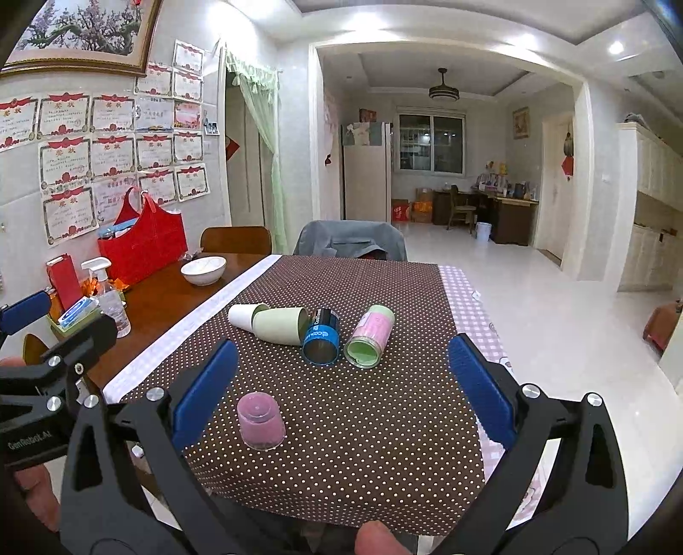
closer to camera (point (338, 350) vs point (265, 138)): Point (338, 350).
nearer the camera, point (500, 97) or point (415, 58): Point (415, 58).
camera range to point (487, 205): 3.82 m.
